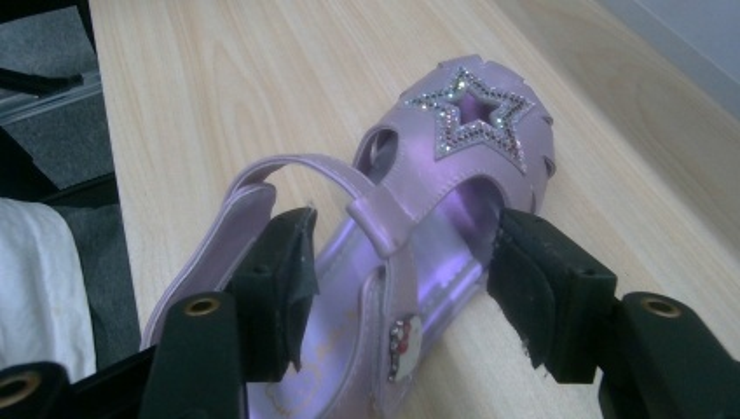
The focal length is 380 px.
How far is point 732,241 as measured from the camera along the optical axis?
0.500ft

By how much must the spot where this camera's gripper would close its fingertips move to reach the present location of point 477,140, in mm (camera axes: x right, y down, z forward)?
(26, -29, 9)

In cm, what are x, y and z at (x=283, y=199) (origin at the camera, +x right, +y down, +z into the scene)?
(-3.8, -0.4, 17.0)

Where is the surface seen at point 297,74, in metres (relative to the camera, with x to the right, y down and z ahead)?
(-0.039, -0.073, 0.205)

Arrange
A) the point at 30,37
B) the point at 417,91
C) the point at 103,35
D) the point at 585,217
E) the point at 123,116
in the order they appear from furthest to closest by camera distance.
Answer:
the point at 30,37
the point at 103,35
the point at 123,116
the point at 585,217
the point at 417,91

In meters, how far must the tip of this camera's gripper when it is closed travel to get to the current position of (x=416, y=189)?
0.01

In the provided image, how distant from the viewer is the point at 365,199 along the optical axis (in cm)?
10.5

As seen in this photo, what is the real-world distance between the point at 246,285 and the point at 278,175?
0.11 m

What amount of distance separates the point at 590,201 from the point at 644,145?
0.142 feet

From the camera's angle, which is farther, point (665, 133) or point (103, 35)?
point (103, 35)

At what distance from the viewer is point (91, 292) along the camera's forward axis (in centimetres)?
24.9

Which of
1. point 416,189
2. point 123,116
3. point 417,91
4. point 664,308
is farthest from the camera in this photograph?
point 123,116

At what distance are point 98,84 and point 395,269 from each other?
1264 millimetres

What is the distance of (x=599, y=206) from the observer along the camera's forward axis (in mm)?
162

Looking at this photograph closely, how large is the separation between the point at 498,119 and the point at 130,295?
9.88 inches

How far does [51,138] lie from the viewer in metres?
0.99

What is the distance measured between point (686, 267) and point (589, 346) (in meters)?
0.12

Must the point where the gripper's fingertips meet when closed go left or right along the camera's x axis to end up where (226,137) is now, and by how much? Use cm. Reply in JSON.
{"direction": "left", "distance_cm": 8.0}

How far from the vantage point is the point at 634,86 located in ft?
0.63

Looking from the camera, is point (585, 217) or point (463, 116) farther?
point (585, 217)

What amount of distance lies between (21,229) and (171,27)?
169 millimetres

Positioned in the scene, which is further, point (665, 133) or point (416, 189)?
point (665, 133)

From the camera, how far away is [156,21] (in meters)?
0.23

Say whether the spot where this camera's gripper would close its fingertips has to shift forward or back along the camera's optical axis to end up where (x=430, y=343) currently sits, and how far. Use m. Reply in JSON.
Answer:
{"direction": "forward", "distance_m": 0.025}

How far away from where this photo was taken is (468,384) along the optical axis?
13.3 cm

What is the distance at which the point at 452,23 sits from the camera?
218 mm

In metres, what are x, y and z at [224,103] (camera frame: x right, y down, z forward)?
(-0.076, -0.055, 0.198)
